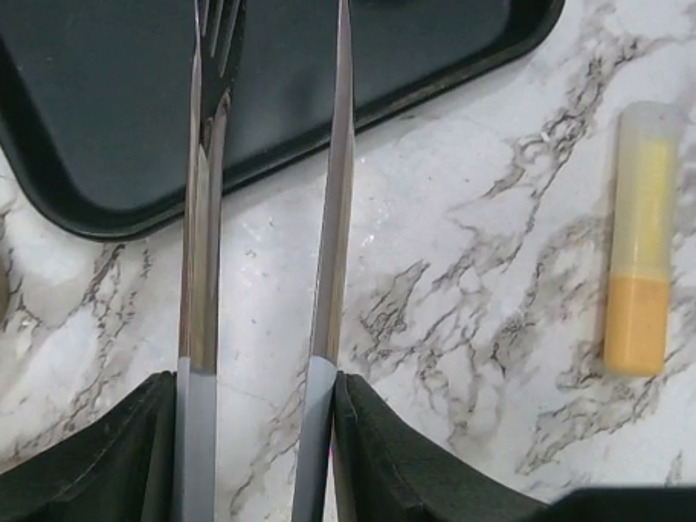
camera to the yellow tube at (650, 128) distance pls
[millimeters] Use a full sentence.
Seen from the camera, the yellow tube at (650, 128) lies at a depth of 254 millimeters.
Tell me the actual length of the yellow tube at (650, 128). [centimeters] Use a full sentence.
The estimate for the length of the yellow tube at (650, 128) is 11.7 centimeters.
